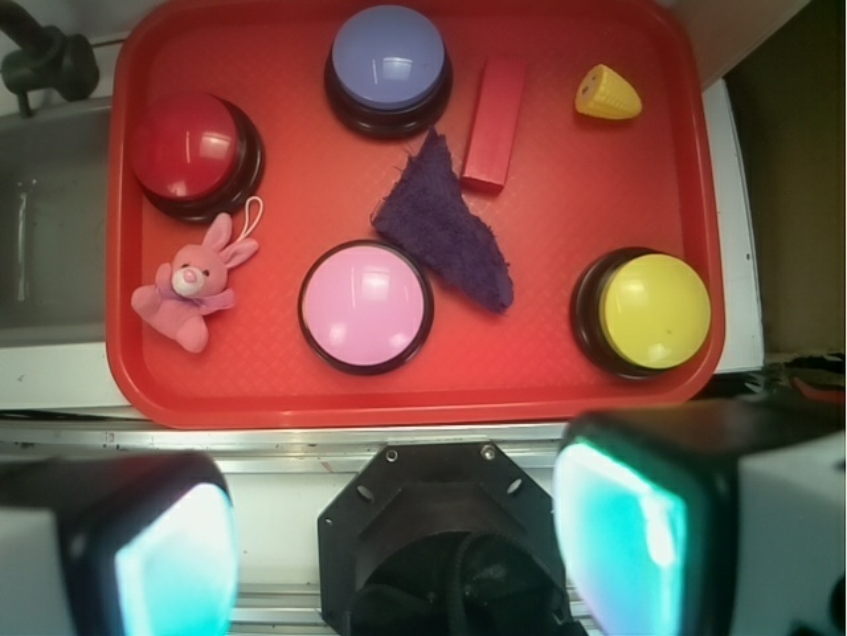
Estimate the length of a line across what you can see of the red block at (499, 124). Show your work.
Actual size ≈ 2.9 cm
Edges: (474, 120), (515, 128)
Size in the image = sqrt((515 - 474)^2 + (128 - 120)^2) = 42 px
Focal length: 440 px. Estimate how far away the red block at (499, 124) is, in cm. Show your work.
Distance from the camera = focal length * actual size / size in the image = 440 * 2.9 / 42 = 30.4 cm
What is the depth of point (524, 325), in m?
0.31
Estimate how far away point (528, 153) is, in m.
0.32
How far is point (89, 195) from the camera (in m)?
0.32
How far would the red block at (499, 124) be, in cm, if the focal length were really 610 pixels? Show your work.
Distance from the camera = focal length * actual size / size in the image = 610 * 2.9 / 42 = 42.1 cm
